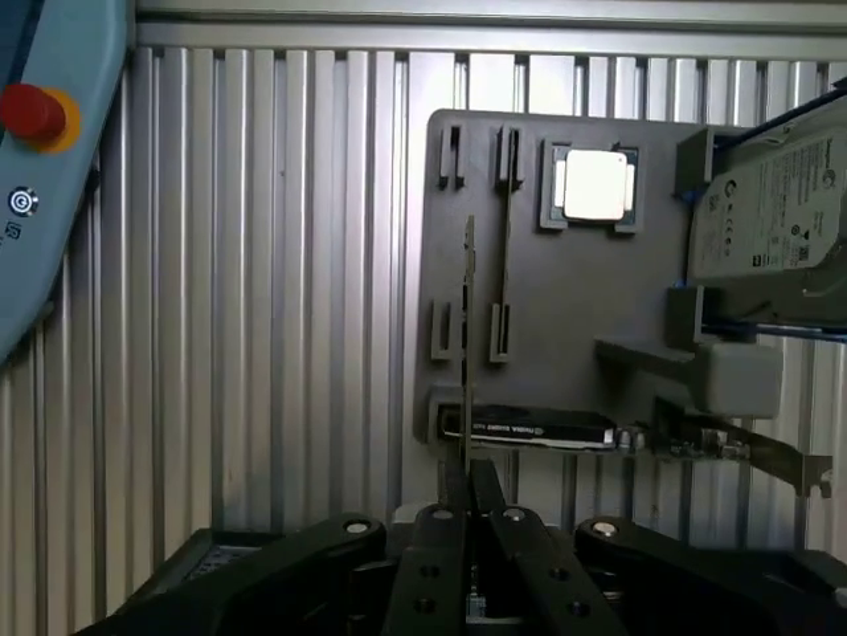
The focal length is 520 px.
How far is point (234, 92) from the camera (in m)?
0.34
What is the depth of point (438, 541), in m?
0.10
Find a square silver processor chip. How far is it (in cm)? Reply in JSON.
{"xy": [596, 179], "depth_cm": 32.4}
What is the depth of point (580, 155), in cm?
32.3
